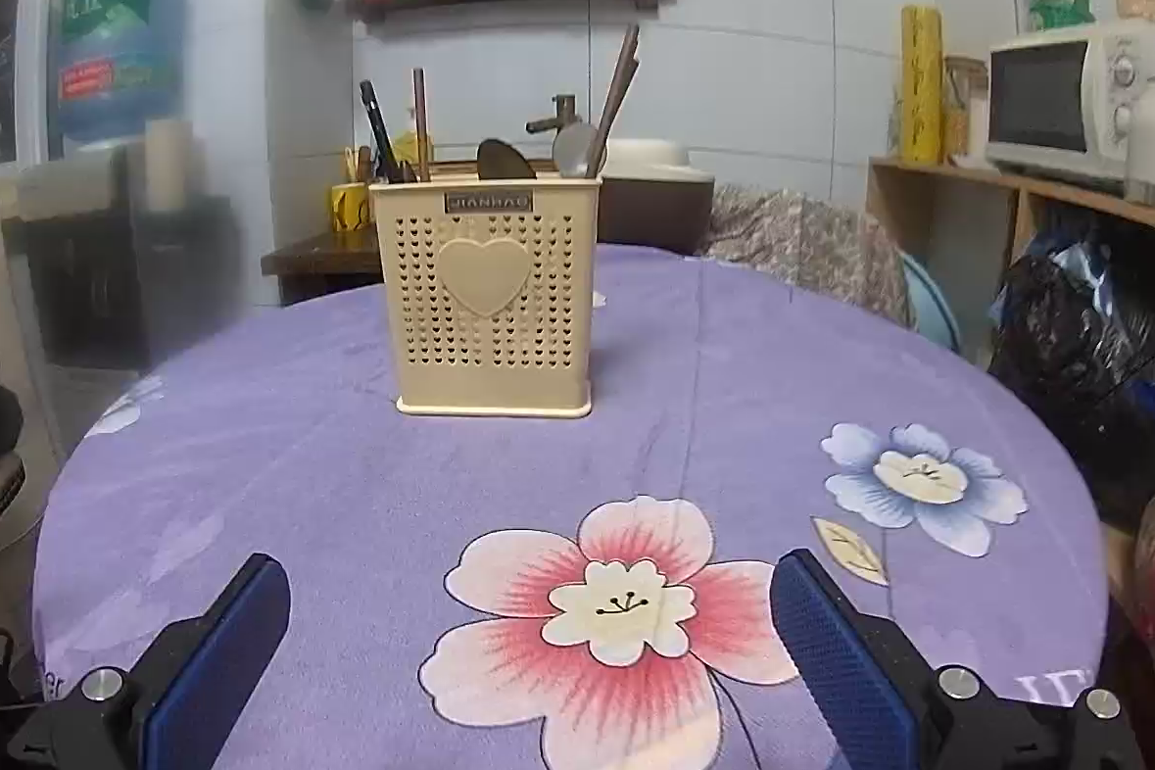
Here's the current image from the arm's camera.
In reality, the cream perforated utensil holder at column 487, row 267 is 0.128 m wide.
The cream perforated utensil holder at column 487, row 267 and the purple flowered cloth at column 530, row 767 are 0.275 m apart.
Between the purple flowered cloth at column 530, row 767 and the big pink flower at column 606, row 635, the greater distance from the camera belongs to the big pink flower.
